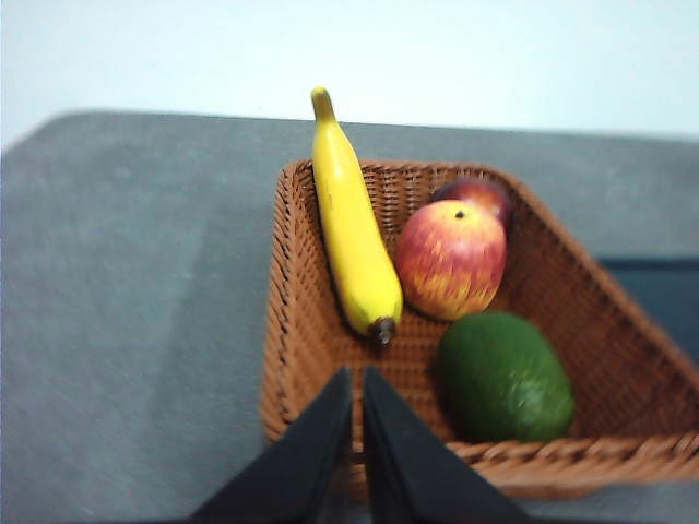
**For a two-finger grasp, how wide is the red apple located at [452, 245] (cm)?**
6.8

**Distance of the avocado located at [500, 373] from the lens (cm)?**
22.4

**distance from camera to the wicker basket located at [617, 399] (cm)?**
25.0

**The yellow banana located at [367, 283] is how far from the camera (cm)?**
28.6

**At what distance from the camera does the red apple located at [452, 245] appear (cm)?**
29.6

